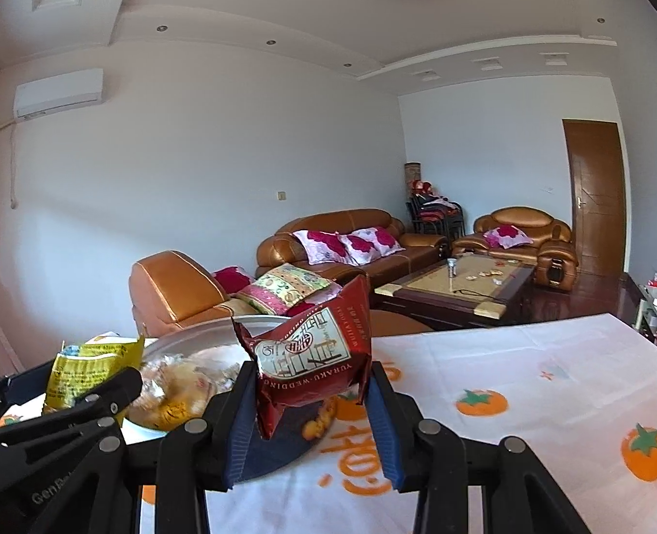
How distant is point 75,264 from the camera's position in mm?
1656

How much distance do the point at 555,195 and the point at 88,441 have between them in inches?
174.08

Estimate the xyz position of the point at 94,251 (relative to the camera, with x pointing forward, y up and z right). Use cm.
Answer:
(176.5, 16.0, -178.0)

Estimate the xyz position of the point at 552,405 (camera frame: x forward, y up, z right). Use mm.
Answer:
(236, -146, 256)

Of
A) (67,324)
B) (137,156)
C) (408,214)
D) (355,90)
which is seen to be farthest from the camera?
(408,214)

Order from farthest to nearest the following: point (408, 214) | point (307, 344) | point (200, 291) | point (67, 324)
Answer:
point (408, 214) > point (67, 324) > point (200, 291) > point (307, 344)

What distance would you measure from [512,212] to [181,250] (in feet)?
12.39

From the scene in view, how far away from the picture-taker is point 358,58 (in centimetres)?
310.2

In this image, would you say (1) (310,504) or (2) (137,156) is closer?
(1) (310,504)

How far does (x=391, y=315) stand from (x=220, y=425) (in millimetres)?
1456

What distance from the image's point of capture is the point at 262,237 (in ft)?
9.33

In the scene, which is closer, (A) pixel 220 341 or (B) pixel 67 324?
(A) pixel 220 341

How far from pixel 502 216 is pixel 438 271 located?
2.08 m

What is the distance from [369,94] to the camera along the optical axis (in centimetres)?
385.4

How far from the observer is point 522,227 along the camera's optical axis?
3.10 metres

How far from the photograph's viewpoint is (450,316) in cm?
141.7

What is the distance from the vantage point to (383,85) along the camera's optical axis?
3886 millimetres

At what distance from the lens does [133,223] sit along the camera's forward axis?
198.3cm

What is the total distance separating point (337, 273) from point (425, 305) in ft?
2.83

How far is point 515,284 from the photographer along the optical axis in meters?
1.61

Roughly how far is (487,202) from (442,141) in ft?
3.73

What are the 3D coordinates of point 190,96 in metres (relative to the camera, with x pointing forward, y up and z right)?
(2.187, 1.591, -1.218)

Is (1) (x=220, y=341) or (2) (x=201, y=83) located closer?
(1) (x=220, y=341)
